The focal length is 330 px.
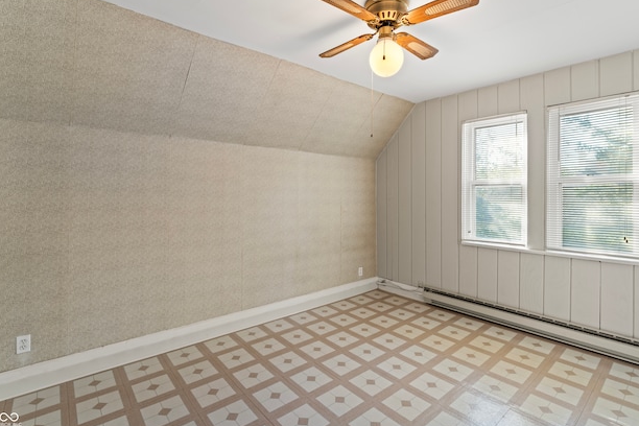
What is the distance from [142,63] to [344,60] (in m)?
1.61

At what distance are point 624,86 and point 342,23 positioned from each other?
248 centimetres

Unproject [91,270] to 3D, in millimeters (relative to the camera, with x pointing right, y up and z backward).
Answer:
(-1839, -467, -2656)

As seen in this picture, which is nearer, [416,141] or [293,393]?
[293,393]

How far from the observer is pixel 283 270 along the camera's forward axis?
12.7 feet

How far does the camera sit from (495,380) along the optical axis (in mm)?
2472

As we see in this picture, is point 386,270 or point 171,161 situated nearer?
point 171,161

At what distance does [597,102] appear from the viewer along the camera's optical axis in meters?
2.86

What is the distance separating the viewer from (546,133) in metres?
3.15

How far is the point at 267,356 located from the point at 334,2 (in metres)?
2.67

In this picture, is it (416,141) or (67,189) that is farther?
(416,141)

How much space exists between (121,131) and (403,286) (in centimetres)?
373

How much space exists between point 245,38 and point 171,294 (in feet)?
7.63

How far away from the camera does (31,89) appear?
87.6 inches

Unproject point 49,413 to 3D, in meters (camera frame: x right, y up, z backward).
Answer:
(-1.72, -1.28, -2.11)

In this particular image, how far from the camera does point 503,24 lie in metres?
2.26

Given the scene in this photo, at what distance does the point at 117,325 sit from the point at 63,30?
2.21 metres

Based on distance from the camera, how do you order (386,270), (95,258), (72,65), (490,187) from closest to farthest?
(72,65) → (95,258) → (490,187) → (386,270)

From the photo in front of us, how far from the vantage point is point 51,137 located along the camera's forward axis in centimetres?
245

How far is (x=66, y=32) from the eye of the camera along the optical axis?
2.07 m

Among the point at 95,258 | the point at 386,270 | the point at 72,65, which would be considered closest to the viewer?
the point at 72,65

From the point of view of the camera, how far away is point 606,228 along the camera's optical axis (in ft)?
9.43

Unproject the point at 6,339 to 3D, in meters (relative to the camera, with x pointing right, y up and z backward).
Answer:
(-2.20, -0.89, -2.33)
